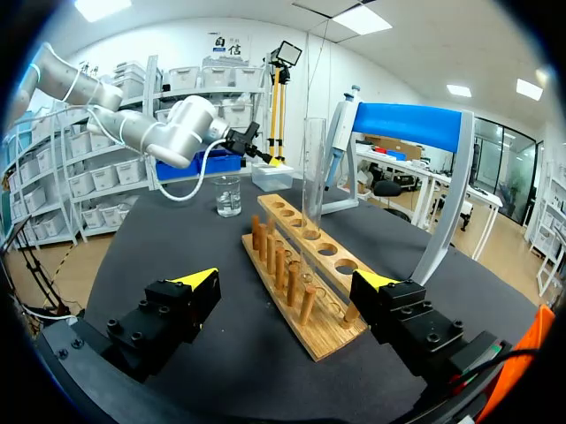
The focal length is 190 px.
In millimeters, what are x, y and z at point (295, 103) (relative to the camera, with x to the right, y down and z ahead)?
(126, -1444, 2338)

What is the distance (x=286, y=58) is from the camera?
1.343 metres

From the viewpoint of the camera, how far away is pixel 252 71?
147.0 cm

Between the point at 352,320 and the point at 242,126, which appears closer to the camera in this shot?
the point at 352,320

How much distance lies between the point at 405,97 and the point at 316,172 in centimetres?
513.8

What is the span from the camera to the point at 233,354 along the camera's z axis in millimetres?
141

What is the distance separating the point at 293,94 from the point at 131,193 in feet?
7.993

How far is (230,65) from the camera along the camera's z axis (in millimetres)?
1744

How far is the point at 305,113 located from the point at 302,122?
0.144 meters

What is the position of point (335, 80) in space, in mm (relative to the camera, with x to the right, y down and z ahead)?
(796, -2055, 2468)

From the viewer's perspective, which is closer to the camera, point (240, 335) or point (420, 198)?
point (240, 335)

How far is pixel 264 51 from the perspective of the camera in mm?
1839

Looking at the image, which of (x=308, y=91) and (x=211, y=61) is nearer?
(x=211, y=61)

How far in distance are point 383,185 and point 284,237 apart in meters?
1.371

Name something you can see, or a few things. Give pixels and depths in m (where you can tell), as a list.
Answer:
- tube [314, 169]: 0.170 m
- rack [301, 275]

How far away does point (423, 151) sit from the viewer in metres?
4.304

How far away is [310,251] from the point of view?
181 mm

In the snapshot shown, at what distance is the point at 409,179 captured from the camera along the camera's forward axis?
306.4 cm
